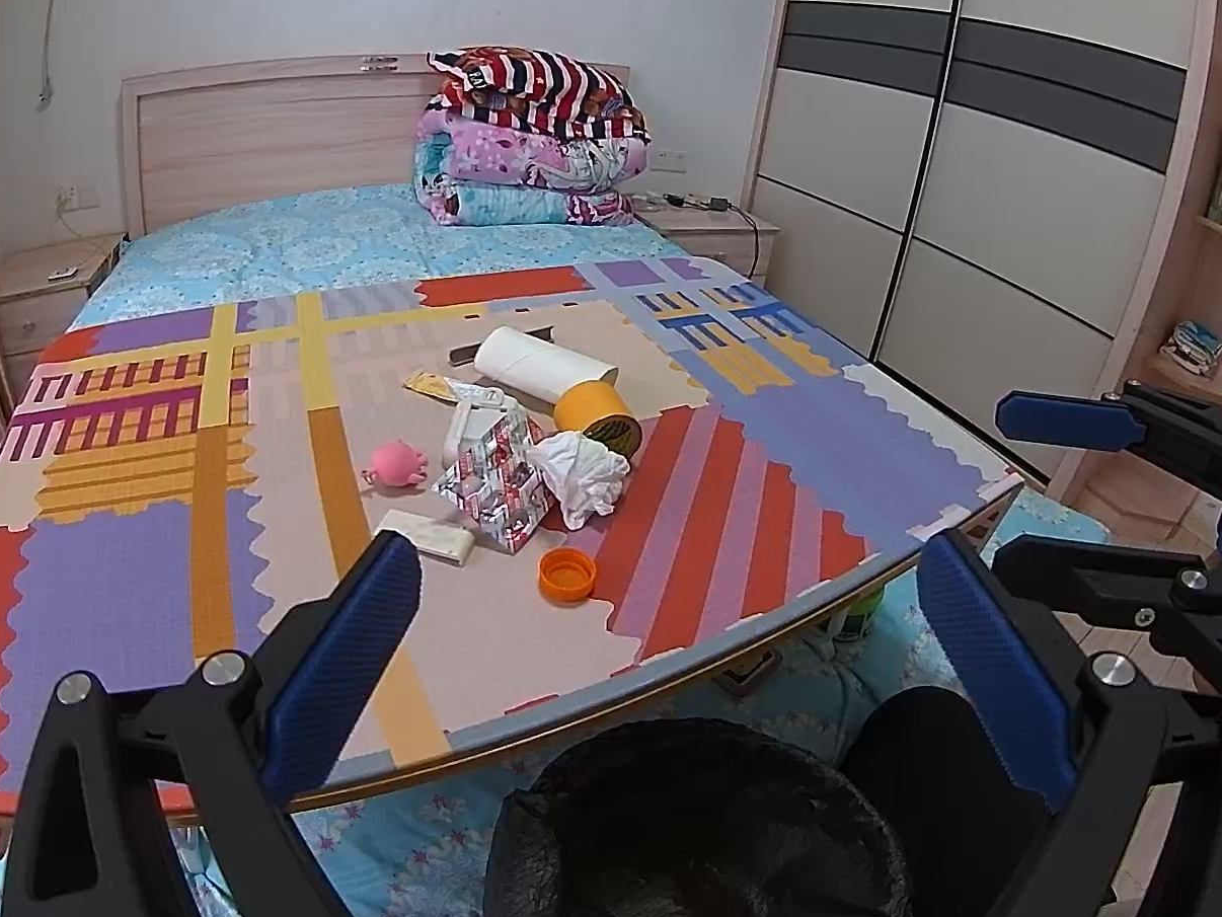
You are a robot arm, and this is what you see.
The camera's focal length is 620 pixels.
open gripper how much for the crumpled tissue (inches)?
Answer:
1.8 inches
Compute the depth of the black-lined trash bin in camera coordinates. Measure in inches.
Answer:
14.3 inches
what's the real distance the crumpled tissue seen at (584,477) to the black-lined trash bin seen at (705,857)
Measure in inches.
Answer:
12.5 inches
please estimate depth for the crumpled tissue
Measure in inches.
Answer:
14.1 inches
